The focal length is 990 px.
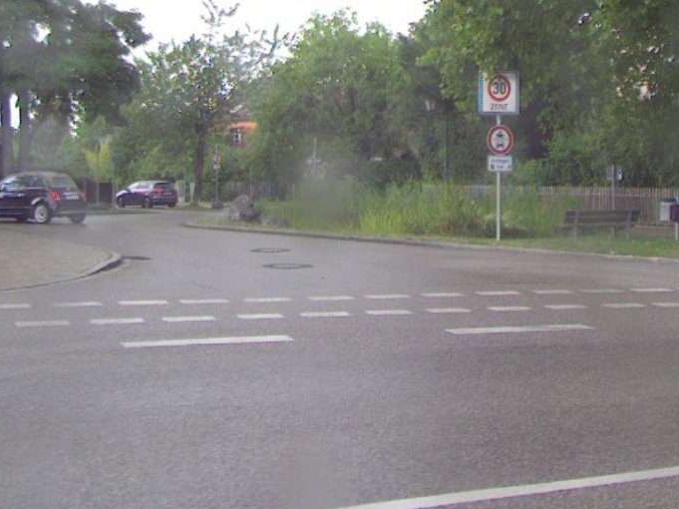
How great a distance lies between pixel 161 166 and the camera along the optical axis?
62.5 m

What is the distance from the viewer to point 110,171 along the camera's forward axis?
7141 cm

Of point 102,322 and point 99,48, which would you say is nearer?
point 102,322

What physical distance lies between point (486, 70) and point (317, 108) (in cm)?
3314

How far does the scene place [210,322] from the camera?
8829mm

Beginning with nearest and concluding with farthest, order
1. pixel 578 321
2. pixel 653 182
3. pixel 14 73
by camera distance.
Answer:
pixel 578 321 → pixel 653 182 → pixel 14 73

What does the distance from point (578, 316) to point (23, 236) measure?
445 inches

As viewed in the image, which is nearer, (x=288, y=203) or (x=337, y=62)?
(x=288, y=203)

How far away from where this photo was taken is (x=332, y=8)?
176 feet

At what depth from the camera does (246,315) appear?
9.18m

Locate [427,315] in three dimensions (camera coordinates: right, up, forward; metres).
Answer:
(0.83, -0.55, 9.52)

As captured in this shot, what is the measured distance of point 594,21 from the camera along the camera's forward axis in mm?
15828

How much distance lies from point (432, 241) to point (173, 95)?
2524 cm

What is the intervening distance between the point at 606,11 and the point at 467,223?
7.45 metres

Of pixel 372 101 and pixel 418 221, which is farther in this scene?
pixel 372 101

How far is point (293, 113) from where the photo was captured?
5371 centimetres

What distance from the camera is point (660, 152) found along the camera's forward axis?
90.2 feet

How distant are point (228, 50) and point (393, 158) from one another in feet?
47.0

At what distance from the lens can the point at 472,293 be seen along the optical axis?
11.0 metres

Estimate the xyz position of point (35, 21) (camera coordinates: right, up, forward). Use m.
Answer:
(-10.57, 7.78, 33.55)

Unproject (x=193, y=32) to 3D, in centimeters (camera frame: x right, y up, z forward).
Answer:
(-658, 954, 4340)

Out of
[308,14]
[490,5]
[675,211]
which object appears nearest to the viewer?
[490,5]

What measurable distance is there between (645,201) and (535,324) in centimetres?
1987
